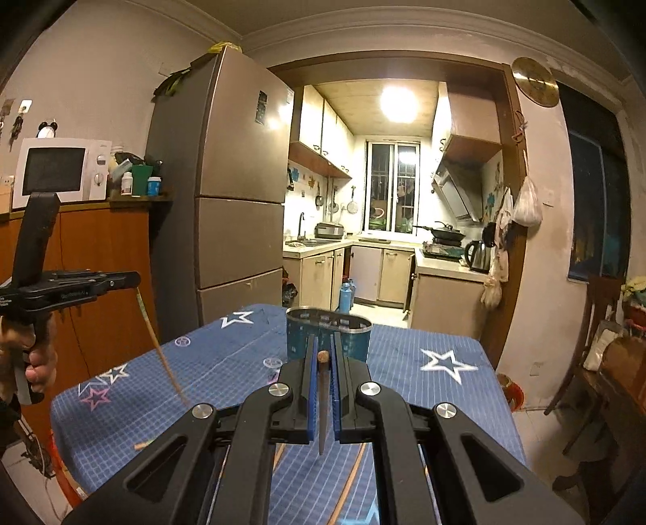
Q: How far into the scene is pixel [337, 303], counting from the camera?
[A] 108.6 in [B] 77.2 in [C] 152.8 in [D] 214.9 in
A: A
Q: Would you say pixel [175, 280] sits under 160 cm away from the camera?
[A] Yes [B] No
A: A
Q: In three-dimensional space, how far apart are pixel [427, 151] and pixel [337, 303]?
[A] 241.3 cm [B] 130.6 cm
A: A
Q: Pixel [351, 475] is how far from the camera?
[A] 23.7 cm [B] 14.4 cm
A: A
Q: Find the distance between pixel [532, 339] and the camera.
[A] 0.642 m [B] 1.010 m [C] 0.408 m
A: B
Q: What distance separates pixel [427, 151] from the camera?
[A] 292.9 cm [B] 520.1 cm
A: A
